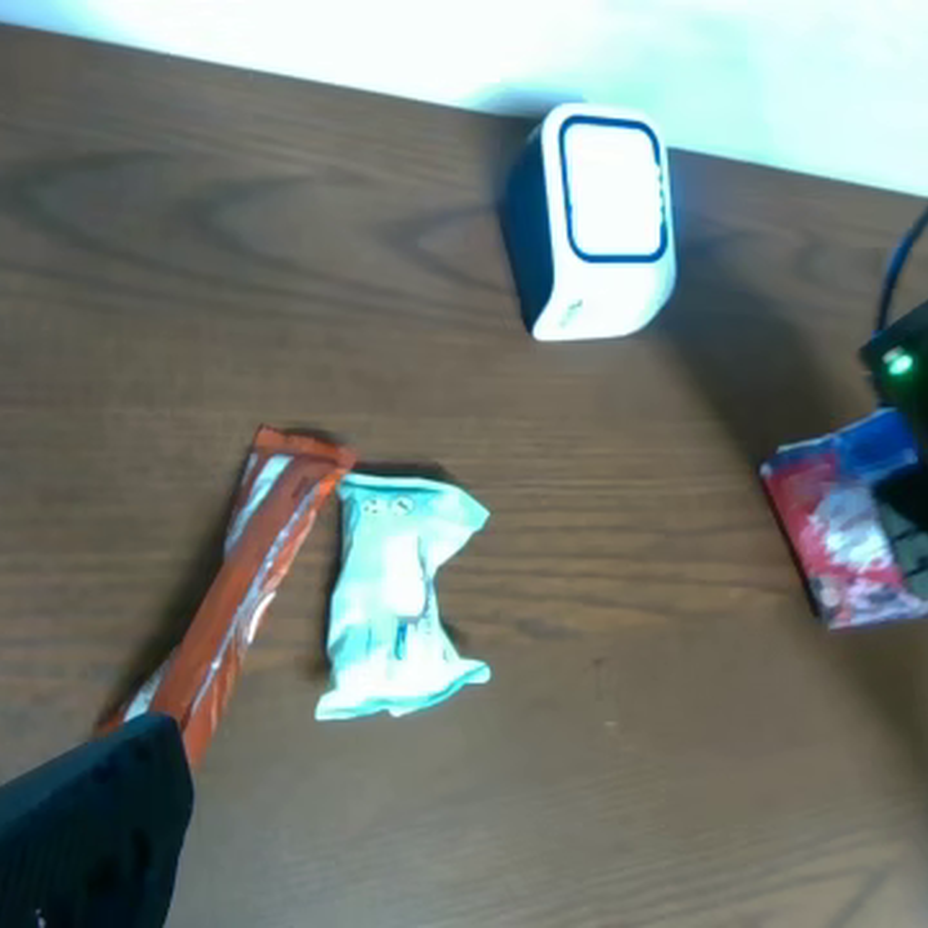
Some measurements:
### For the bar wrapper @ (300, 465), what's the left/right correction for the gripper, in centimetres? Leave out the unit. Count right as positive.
-14.3

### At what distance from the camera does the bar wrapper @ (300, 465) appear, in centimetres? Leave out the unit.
41.5

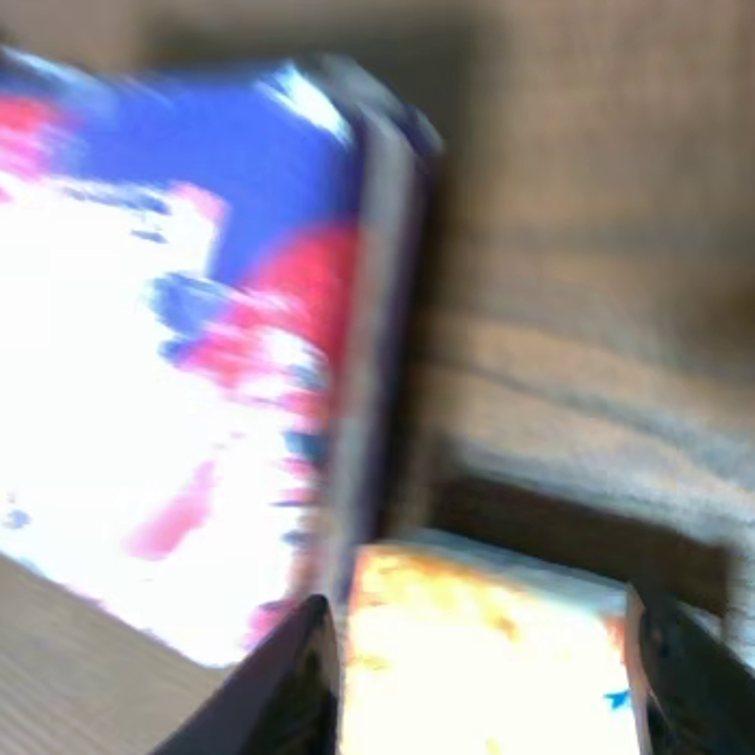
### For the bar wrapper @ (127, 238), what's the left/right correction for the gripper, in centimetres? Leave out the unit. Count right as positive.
-6.7

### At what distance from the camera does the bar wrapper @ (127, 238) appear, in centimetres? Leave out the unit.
13.9

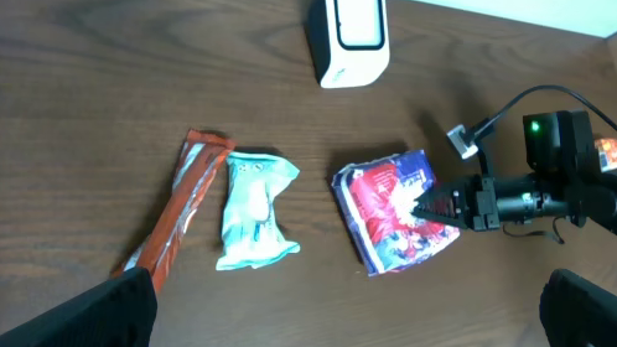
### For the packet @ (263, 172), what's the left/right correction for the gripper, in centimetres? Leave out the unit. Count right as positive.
-8.8

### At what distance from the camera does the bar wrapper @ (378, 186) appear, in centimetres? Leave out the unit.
45.6

